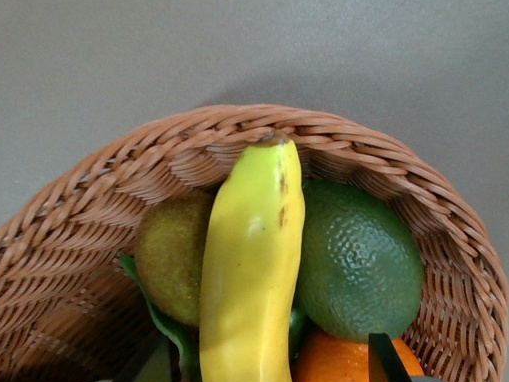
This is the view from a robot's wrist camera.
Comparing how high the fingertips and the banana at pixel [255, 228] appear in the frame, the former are lower.
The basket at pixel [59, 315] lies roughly 131 mm from the fingertips.
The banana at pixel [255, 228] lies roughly 57 mm from the fingertips.
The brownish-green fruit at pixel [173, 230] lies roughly 65 mm from the fingertips.
